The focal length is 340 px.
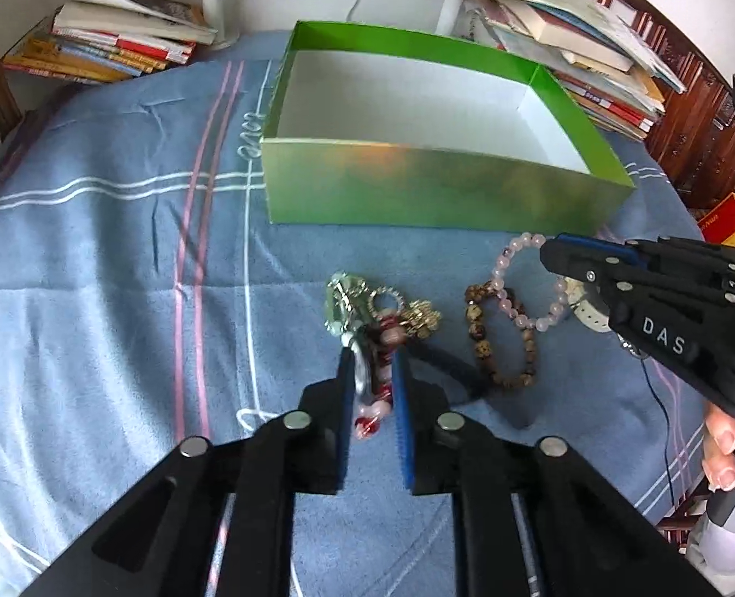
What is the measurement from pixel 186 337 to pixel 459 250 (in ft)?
0.613

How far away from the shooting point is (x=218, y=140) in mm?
245

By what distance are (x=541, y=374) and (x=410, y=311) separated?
0.324 feet

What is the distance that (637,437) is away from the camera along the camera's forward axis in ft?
0.588

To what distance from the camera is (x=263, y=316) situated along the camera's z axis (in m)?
0.189

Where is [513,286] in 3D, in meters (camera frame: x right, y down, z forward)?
(0.103, -0.007, 0.222)

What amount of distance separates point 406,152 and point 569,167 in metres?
0.213

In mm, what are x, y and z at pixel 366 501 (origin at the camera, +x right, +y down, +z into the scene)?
(-1, 106, 153)

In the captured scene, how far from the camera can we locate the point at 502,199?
0.203 meters

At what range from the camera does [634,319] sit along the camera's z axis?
0.307ft

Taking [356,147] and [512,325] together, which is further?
[512,325]

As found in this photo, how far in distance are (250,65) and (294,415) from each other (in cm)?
37.8

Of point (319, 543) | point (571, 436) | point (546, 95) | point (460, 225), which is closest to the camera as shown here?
point (319, 543)

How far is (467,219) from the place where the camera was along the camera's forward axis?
0.224 metres

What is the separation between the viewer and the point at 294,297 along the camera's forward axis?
0.646 feet

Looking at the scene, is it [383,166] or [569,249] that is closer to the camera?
[569,249]

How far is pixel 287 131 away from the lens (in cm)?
25.3

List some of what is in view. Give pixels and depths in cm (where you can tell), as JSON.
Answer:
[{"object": "brown bead bracelet", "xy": [503, 346]}, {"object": "pink bracelet", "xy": [508, 275]}, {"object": "gold flower charm", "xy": [421, 321], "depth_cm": 19.4}]
